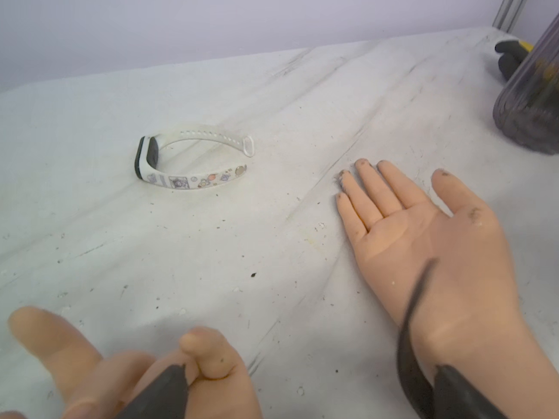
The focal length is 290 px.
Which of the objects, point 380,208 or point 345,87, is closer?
point 380,208

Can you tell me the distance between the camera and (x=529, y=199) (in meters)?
0.241

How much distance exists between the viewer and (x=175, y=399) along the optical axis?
0.090 metres

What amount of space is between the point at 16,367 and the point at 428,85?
1.559 feet

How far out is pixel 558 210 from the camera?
232mm

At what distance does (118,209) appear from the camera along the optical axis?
0.799 ft

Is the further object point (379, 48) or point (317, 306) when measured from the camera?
point (379, 48)

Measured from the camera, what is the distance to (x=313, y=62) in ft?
1.402

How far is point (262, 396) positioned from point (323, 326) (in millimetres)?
49

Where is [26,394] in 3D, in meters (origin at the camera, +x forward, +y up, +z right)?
(0.161, -0.088, -0.127)

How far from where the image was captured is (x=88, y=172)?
0.273 meters

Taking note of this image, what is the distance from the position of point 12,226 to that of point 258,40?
1.210ft

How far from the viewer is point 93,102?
35.1 cm

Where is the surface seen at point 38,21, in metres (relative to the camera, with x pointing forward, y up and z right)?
(0.364, 0.197, -0.265)

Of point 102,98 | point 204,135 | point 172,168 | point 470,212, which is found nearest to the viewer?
point 470,212

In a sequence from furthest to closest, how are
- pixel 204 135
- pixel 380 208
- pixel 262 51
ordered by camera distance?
pixel 262 51, pixel 204 135, pixel 380 208

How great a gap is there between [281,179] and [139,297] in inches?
5.45

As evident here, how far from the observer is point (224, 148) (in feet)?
0.962

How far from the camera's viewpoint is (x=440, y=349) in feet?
0.415

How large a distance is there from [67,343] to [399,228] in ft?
0.584

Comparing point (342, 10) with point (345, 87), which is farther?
point (342, 10)

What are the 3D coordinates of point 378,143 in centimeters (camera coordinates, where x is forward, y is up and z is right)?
(29.8, 6.5, 10.6)

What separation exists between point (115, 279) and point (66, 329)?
7.9 centimetres
